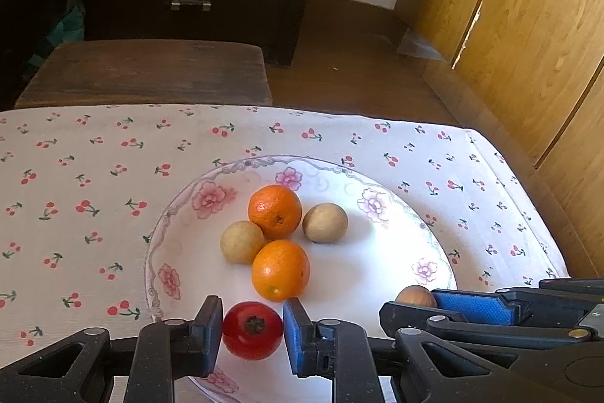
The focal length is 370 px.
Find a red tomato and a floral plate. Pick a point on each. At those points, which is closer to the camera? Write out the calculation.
Red tomato: pixel (250, 327), depth ≈ 13.7 cm
Floral plate: pixel (387, 248), depth ≈ 24.5 cm
Comparison: 13.7 < 24.5
Answer: red tomato
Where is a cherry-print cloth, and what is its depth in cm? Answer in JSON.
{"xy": [22, 246], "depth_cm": 21.5}
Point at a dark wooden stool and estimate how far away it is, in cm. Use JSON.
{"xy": [91, 72], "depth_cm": 36.5}
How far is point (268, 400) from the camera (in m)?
0.17
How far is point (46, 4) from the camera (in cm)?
52.7
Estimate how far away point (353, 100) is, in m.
0.89
